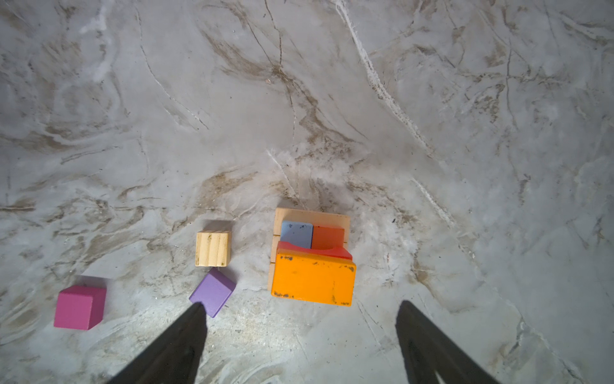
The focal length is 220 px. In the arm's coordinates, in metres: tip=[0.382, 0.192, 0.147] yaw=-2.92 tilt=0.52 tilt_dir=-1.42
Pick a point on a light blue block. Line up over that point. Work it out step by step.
Light blue block: at (297, 232)
Spot straight below the gripper: (296, 273)
Offset right in the image ≈ 0.002 m
Offset up in the image ≈ 0.020 m
Image right, in the arm's axes = (cos(yaw), sin(yaw)) = (cos(-2.92), sin(-2.92)) = (-0.976, -0.220)
Image up, in the arm's axes = (-sin(yaw), cos(yaw)) = (0.220, -0.976)
Move = offset right × image right + offset up × image up = 0.002 × (-0.976, -0.220) + 0.020 × (0.220, -0.976) = (0.002, -0.020) m
Target = tip + move = (0.382, 0.192) + (0.002, -0.020) = (0.384, 0.172) m
Distance to move = √(0.002² + (-0.020)²) = 0.02010 m
Lined up before the move (within 0.02 m)? 0.02010 ≥ 0.02, so no
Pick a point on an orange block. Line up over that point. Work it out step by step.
Orange block: at (310, 277)
Spot straight below the gripper: (296, 273)
Offset right in the image ≈ 0.010 m
Offset up in the image ≈ -0.003 m
Image right, in the arm's axes = (cos(yaw), sin(yaw)) = (cos(-2.92), sin(-2.92)) = (-0.976, -0.220)
Image up, in the arm's axes = (-sin(yaw), cos(yaw)) = (0.220, -0.976)
Move = offset right × image right + offset up × image up = 0.010 × (-0.976, -0.220) + (-0.003) × (0.220, -0.976) = (-0.010, 0.001) m
Target = tip + move = (0.382, 0.192) + (-0.010, 0.001) = (0.372, 0.193) m
Distance to move = √((-0.010)² + 0.001²) = 0.010 m
Lined up before the move (within 0.02 m)? 0.010 < 0.02, so yes
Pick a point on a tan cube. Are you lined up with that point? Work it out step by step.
Tan cube: at (212, 242)
Spot straight below the gripper: (296, 273)
Offset right in the image ≈ -0.079 m
Offset up in the image ≈ 0.011 m
Image right, in the arm's axes = (cos(yaw), sin(yaw)) = (cos(-2.92), sin(-2.92)) = (-0.976, -0.220)
Image up, in the arm's axes = (-sin(yaw), cos(yaw)) = (0.220, -0.976)
Move = offset right × image right + offset up × image up = -0.079 × (-0.976, -0.220) + 0.011 × (0.220, -0.976) = (0.080, 0.007) m
Target = tip + move = (0.382, 0.192) + (0.080, 0.007) = (0.462, 0.199) m
Distance to move = √(0.080² + 0.007²) = 0.080 m
Lined up (within 0.02 m)? 0.080 ≥ 0.02, so no
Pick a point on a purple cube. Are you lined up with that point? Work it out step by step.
Purple cube: at (216, 287)
Spot straight below the gripper: (296, 273)
Offset right in the image ≈ -0.074 m
Offset up in the image ≈ -0.028 m
Image right, in the arm's axes = (cos(yaw), sin(yaw)) = (cos(-2.92), sin(-2.92)) = (-0.976, -0.220)
Image up, in the arm's axes = (-sin(yaw), cos(yaw)) = (0.220, -0.976)
Move = offset right × image right + offset up × image up = -0.074 × (-0.976, -0.220) + (-0.028) × (0.220, -0.976) = (0.066, 0.044) m
Target = tip + move = (0.382, 0.192) + (0.066, 0.044) = (0.448, 0.236) m
Distance to move = √(0.066² + 0.044²) = 0.079 m
Lined up (within 0.02 m)? 0.079 ≥ 0.02, so no
